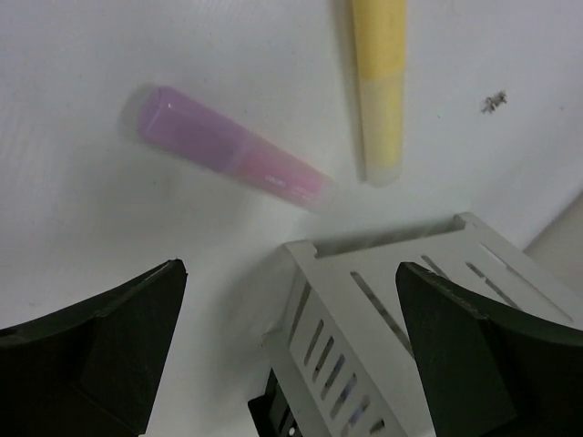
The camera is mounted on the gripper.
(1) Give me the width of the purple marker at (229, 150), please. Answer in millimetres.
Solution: roughly 25 millimetres
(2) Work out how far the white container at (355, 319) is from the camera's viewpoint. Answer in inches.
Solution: roughly 7.7 inches
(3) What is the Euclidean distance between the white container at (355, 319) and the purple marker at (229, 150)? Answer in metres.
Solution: roughly 0.112 metres
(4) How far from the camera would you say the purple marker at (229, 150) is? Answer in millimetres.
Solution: roughly 159 millimetres
